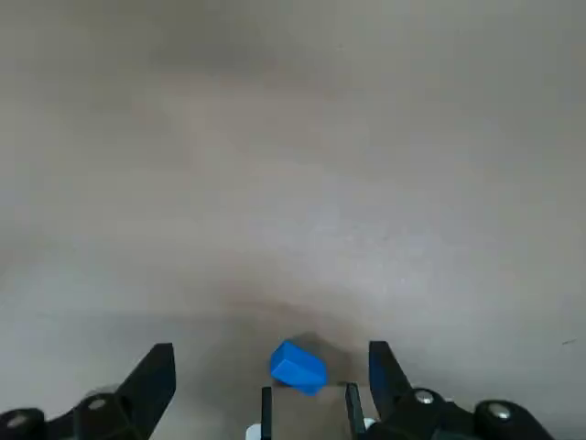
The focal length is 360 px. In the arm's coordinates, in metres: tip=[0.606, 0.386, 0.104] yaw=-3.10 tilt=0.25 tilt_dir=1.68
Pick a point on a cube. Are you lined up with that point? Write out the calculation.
Cube: at (298, 367)
Where the gripper would land: (279, 249)
Gap right in the image: about 0.012 m
Gap up in the image: about -0.074 m
Image right, in the arm's axes = (cos(yaw), sin(yaw)) = (cos(-3.10), sin(-3.10)) = (-0.999, -0.042)
Image up, in the arm's axes = (-sin(yaw), cos(yaw)) = (0.042, -0.999)
Move = gap right * image right + gap up * image up = 0.012 * (-0.999, -0.042) + (-0.074) * (0.042, -0.999) = (-0.015, 0.073) m
Target = tip + move = (0.606, 0.386) + (-0.015, 0.073) = (0.591, 0.459) m
Distance to move = sqrt((-0.015)^2 + 0.073^2) = 0.075 m
Lined up (within 0.02 m)? 0.075 >= 0.02, so no
